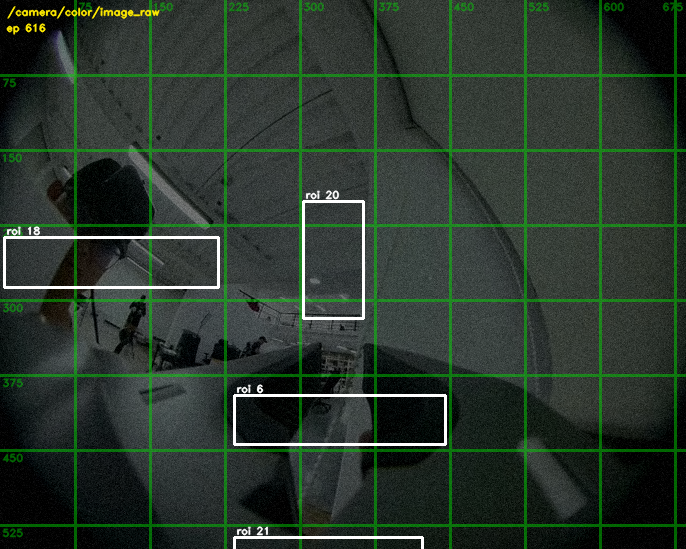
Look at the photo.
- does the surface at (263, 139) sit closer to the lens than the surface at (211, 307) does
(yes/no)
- Yes.
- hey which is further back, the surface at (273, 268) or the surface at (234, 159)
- It would be the surface at (273, 268).
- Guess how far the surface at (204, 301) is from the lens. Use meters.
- Maybe 3.79 m.
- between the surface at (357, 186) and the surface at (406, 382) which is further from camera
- The surface at (357, 186) is deeper.
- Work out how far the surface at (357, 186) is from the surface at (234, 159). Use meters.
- About 1.08 m apart.
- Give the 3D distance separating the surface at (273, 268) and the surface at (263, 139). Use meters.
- Roughly 1.64 m.
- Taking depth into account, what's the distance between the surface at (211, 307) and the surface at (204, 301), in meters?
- Somewhere around 0.27 m.
